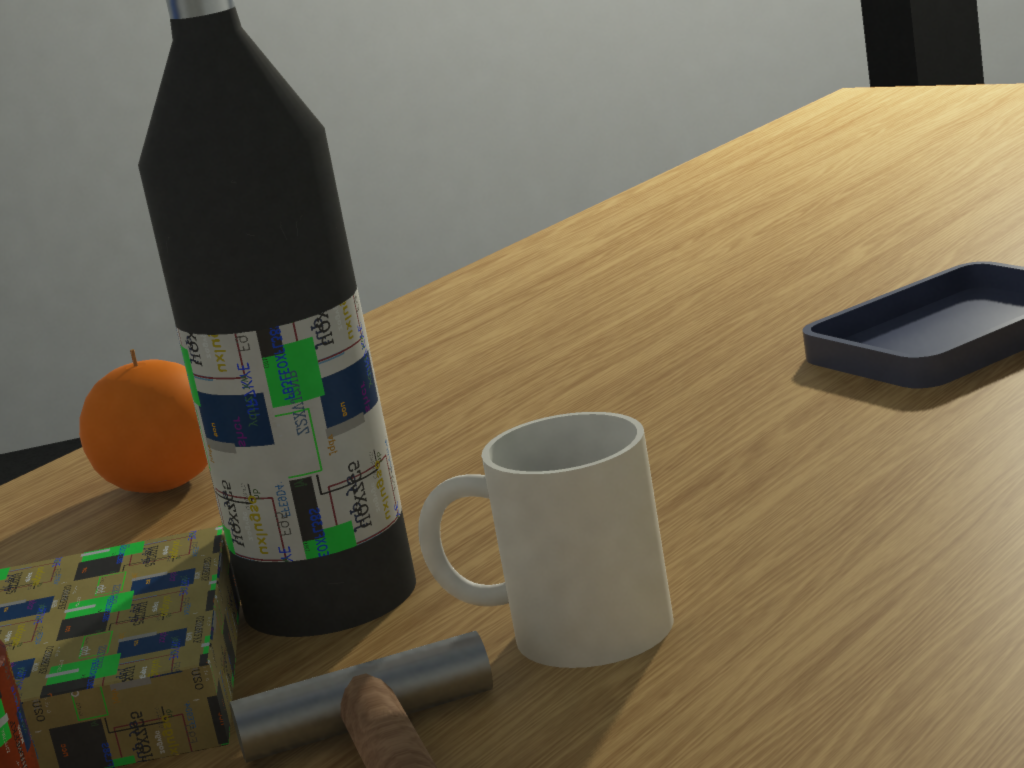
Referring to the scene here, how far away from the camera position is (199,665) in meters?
0.81

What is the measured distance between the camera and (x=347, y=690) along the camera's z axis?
805mm

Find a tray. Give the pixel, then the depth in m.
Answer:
(926, 328), 1.185 m

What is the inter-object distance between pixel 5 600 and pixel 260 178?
0.808ft

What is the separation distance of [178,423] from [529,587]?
0.35 m

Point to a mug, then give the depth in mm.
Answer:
[566, 539], 819 mm

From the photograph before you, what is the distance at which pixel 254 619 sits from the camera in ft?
3.06

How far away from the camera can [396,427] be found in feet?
3.89

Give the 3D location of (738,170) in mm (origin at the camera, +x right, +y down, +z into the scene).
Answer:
(201, -189, 1687)

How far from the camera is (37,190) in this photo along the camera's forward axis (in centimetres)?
375.0

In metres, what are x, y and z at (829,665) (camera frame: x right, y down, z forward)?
(0.134, 0.119, 0.803)

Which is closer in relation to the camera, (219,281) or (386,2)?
(219,281)

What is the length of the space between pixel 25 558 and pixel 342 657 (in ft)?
0.91

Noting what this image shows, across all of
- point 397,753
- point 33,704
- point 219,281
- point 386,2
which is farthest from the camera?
point 386,2

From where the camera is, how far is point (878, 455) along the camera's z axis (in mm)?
1012

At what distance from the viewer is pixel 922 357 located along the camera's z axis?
1.09 meters

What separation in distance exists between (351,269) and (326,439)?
8.2cm

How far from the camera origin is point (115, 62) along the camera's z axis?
3.70 metres

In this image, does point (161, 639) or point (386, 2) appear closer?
point (161, 639)
